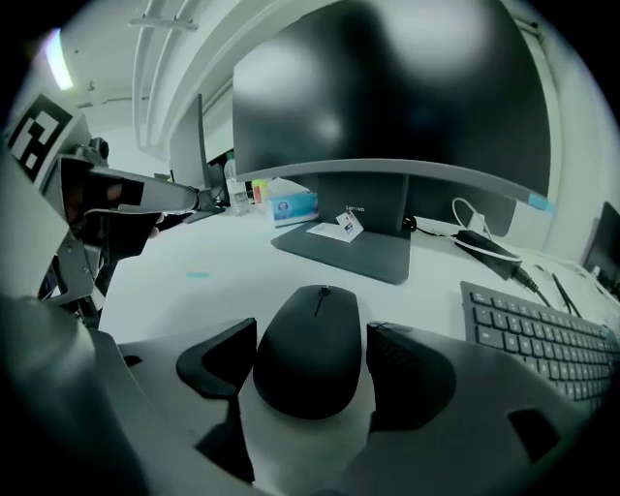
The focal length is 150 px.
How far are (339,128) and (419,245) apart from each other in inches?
8.80

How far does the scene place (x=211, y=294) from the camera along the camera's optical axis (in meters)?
0.15

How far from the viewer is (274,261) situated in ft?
0.69

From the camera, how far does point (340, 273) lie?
17.3 centimetres

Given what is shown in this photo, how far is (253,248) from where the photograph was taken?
0.816 ft

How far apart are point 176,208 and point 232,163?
400 millimetres

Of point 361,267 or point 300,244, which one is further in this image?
point 300,244

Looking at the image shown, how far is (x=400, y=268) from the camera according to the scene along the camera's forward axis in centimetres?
16.0

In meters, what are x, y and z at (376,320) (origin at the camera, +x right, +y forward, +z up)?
(0.056, 0.113, -0.061)

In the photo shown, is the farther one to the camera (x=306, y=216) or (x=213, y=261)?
(x=306, y=216)

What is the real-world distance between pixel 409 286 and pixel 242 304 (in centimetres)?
17.9

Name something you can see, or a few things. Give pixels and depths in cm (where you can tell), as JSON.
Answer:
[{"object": "black keyboard", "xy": [542, 333]}, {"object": "black computer mouse", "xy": [308, 348], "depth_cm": 8.3}]

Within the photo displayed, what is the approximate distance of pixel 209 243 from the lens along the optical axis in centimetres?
28.5

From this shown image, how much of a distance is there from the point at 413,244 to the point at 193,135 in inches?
26.42

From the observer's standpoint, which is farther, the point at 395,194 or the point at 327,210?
the point at 327,210

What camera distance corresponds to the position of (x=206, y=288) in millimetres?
159

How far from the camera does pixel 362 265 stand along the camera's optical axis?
0.17m

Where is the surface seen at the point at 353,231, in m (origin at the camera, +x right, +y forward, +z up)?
(0.069, 0.237, 0.030)
